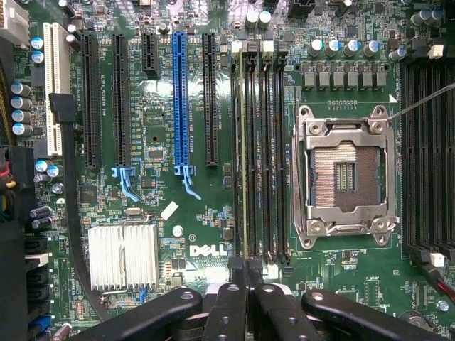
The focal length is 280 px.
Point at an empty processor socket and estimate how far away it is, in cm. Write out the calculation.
Pixel: (345, 174)
Endpoints: (341, 119), (345, 234)
Size in pixels = sqrt((345 - 341)^2 + (234 - 119)^2) = 115 px
Actual size ≈ 8.3 cm
Depth = focal length * actual size / size in pixels = 280 * 8.3 / 115 = 20.2 cm
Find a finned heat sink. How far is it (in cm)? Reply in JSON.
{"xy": [121, 256], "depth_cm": 18.8}
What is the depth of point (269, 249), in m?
0.199
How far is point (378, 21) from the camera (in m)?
0.204
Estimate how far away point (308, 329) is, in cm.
7.9
